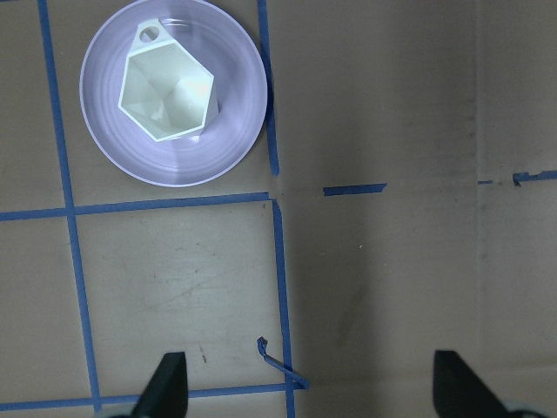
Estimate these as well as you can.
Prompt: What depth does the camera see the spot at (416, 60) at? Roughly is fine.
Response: 45 cm.

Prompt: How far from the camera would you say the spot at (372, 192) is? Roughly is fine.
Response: 47 cm.

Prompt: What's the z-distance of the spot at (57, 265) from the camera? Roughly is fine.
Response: 48 cm.

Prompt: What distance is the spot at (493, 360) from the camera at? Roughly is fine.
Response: 50 cm.

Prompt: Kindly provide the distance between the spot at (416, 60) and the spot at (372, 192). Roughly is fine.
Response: 16 cm.

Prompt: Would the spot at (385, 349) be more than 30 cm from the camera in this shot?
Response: Yes.

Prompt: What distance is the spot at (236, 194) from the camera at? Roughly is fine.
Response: 47 cm.

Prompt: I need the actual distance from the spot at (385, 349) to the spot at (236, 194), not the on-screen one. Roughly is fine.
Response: 27 cm.

